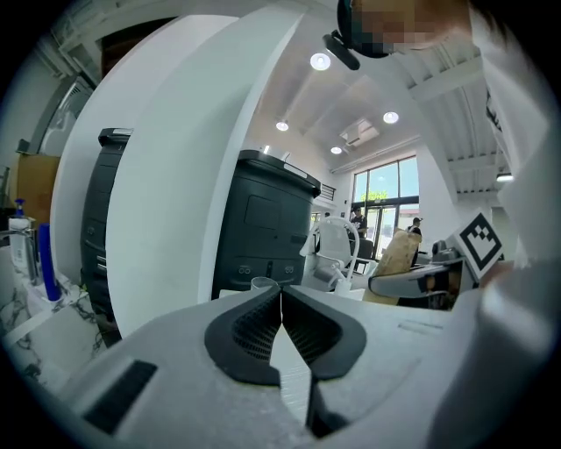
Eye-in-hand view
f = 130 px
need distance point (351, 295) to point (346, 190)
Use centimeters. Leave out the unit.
736
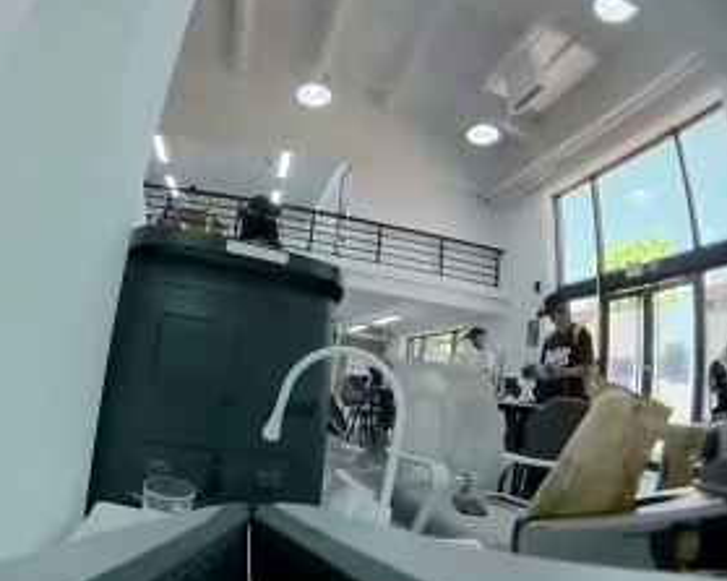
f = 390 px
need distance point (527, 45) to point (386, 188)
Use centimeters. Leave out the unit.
314
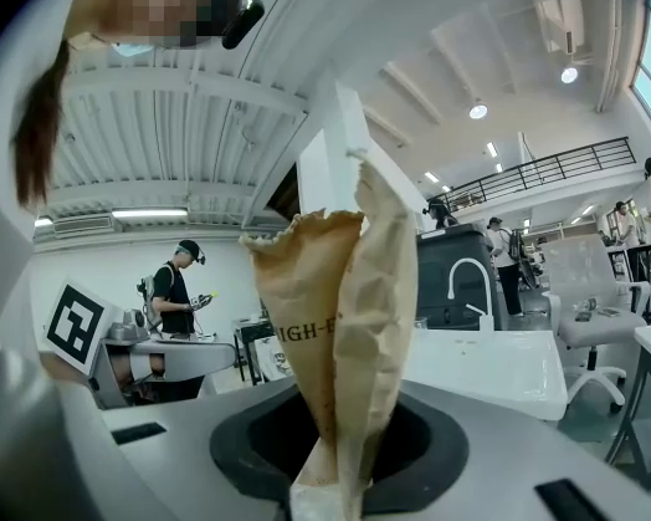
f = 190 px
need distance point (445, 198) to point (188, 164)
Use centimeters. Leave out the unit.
674
